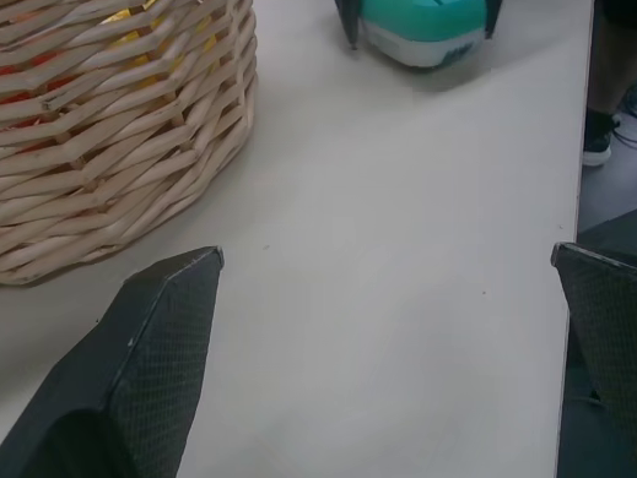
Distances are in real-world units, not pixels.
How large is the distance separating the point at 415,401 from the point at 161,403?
0.087 metres

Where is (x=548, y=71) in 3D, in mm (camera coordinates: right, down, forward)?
(121, -89, 248)

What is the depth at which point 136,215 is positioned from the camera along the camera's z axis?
0.169 meters

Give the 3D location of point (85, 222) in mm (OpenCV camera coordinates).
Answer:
(-76, -5, 159)

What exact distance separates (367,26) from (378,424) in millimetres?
212

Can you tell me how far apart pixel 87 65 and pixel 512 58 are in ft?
0.706

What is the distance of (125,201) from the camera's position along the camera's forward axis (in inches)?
6.47

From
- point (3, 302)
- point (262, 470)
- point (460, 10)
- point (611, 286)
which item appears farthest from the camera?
point (460, 10)

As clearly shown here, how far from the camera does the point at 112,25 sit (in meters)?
0.134

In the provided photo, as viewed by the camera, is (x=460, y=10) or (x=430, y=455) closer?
(x=430, y=455)

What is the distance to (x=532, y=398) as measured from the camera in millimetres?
138

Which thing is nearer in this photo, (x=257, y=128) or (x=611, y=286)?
(x=611, y=286)

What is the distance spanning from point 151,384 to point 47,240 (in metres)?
0.113

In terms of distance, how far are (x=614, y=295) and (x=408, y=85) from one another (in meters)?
0.186

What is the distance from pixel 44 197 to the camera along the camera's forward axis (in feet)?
0.481

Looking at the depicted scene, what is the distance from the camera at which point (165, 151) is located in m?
0.164

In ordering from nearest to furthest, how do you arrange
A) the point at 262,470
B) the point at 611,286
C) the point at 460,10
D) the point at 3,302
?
the point at 611,286
the point at 262,470
the point at 3,302
the point at 460,10

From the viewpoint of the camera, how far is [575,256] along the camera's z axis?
93 millimetres

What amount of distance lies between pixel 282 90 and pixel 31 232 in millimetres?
137

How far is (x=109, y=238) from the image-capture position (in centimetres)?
16.5

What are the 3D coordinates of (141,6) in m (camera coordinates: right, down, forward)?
(-0.052, -0.069, 0.143)

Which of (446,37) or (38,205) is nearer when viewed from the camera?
(38,205)

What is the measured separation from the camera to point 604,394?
3.26 inches
